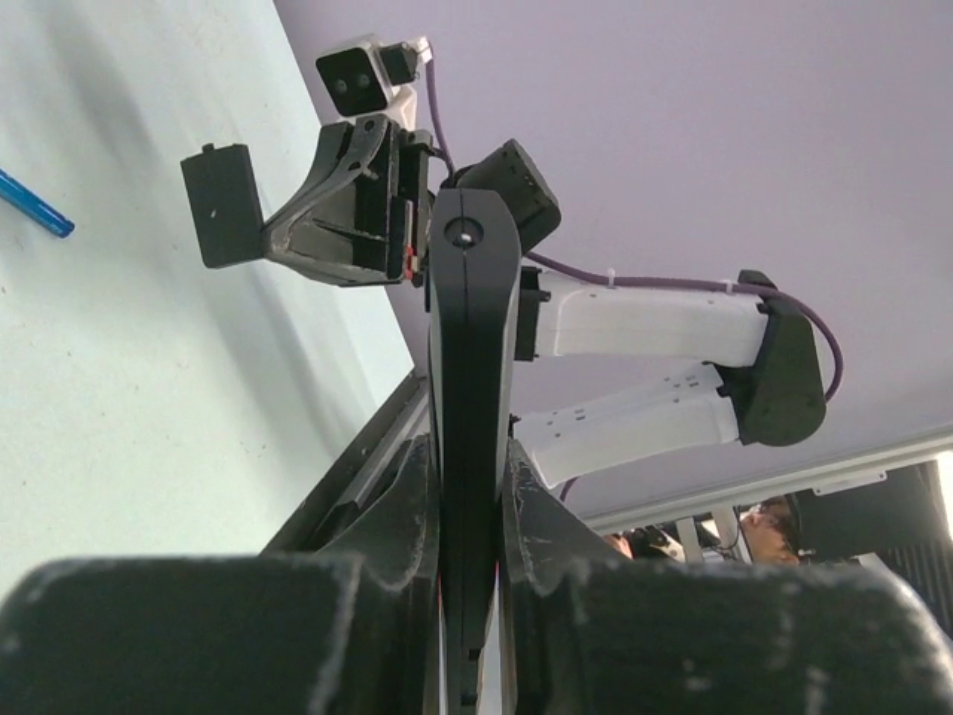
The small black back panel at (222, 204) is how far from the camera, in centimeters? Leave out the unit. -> 28.7
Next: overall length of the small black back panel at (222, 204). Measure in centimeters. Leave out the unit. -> 5.9
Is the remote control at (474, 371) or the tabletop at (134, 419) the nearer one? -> remote control
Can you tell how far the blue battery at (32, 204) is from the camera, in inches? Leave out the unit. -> 11.4
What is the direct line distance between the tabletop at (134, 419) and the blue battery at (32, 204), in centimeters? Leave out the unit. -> 12.0
